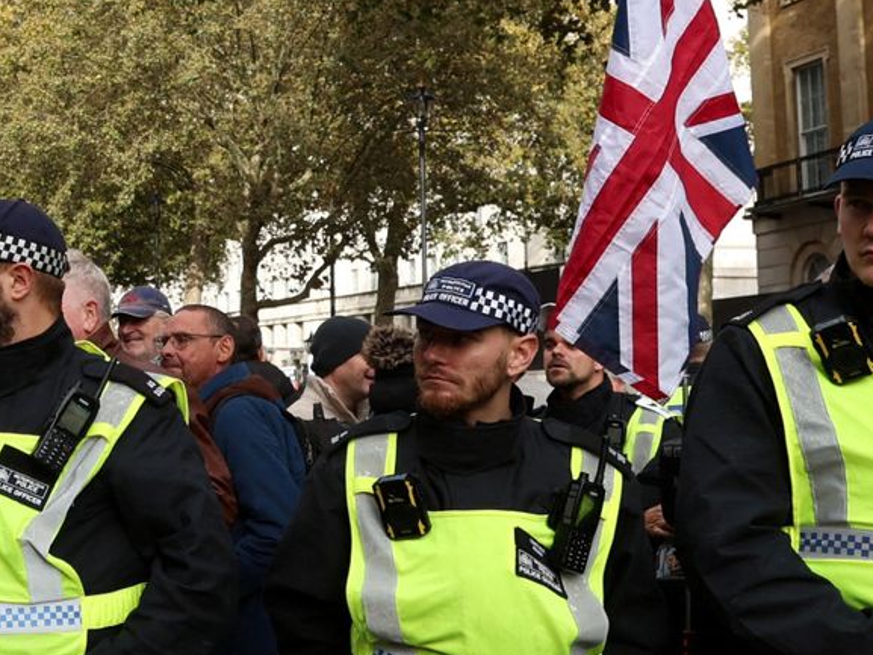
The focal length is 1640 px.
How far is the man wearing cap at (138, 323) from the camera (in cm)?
679.7
